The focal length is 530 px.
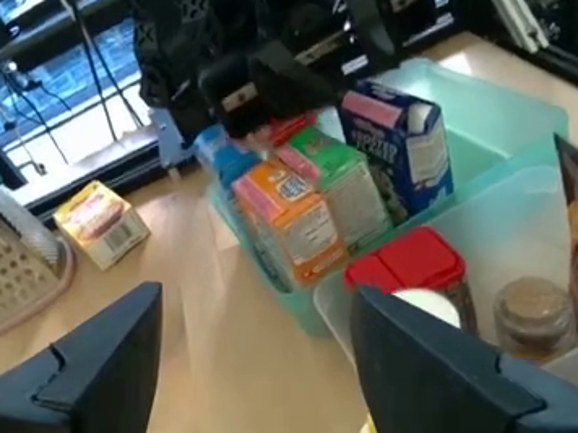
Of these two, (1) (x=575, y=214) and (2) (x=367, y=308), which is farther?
(1) (x=575, y=214)

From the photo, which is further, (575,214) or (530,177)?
(530,177)

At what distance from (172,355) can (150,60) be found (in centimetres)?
33.0

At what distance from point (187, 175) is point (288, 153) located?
1.000 feet

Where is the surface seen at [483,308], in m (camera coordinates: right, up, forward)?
(0.134, -0.065, 0.396)

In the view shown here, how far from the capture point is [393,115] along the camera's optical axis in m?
0.38

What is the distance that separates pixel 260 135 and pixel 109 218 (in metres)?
0.24

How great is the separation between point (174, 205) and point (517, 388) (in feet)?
1.92

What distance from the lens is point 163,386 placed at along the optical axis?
0.43m

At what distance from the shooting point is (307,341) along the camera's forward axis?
422 mm

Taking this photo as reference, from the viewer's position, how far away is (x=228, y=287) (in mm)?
495

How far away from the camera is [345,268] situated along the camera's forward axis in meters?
0.38

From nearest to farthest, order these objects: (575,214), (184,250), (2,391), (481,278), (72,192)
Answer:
(2,391) < (575,214) < (481,278) < (184,250) < (72,192)

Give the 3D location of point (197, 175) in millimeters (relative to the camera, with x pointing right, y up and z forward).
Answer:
(-118, 52, 660)

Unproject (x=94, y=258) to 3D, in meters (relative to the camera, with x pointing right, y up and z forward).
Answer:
(-0.217, -0.047, 0.560)

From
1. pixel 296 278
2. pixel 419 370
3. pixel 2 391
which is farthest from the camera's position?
pixel 296 278

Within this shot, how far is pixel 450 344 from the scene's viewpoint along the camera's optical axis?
0.266ft

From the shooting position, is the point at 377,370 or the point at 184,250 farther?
the point at 184,250

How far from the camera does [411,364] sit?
0.273ft

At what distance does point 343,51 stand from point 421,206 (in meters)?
0.13

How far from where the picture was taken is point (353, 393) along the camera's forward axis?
378mm

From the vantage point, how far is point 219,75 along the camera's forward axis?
38.8 cm

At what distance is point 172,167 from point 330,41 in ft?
1.06
